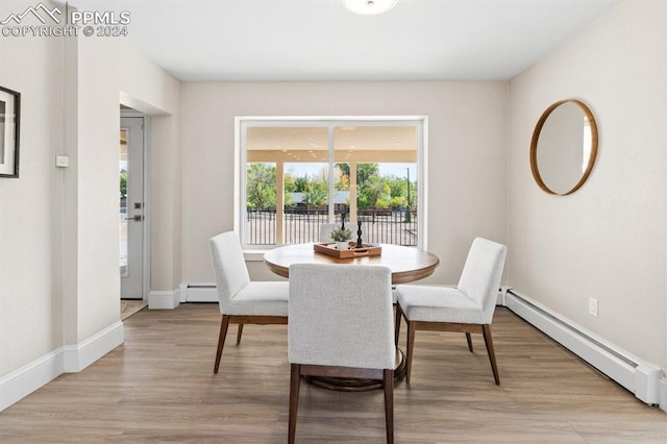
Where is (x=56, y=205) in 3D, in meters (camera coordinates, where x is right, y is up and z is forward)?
(-1.75, 0.10, 2.53)

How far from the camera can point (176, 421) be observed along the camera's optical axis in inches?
79.4

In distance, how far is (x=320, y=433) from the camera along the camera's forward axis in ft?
6.32

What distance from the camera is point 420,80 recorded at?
13.6 feet

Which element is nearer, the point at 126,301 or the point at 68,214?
the point at 68,214

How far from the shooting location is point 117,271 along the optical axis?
309 centimetres

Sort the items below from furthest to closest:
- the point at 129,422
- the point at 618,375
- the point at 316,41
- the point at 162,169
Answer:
the point at 162,169 → the point at 316,41 → the point at 618,375 → the point at 129,422

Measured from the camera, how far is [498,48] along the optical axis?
3.27 m

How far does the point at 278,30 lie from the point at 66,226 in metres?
1.98

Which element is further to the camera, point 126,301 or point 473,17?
point 126,301

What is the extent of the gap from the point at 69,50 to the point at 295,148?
2.30 metres

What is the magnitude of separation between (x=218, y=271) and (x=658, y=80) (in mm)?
2771

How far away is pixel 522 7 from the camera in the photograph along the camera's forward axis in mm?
2576

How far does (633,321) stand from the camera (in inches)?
94.0

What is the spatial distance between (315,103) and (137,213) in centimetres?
223

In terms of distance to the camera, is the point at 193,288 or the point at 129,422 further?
the point at 193,288

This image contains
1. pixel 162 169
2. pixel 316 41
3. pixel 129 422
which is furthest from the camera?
pixel 162 169

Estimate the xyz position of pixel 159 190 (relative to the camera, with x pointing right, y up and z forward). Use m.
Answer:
(-1.75, 0.32, 4.04)

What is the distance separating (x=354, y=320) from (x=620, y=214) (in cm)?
191

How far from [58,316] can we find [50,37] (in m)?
1.75

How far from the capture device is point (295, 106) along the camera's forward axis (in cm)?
421

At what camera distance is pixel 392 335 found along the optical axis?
5.84 ft

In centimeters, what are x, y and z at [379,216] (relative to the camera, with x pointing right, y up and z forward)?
(52, 6, 449)
